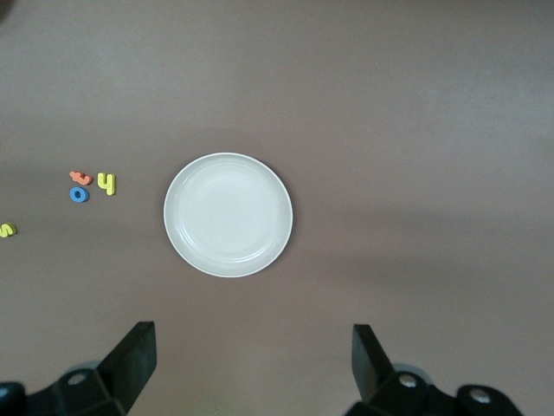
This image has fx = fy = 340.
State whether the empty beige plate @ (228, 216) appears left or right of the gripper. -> left
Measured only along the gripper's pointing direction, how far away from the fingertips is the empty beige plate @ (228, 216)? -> 37.6 cm
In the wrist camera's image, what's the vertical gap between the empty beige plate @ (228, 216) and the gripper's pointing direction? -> up 0.5 cm
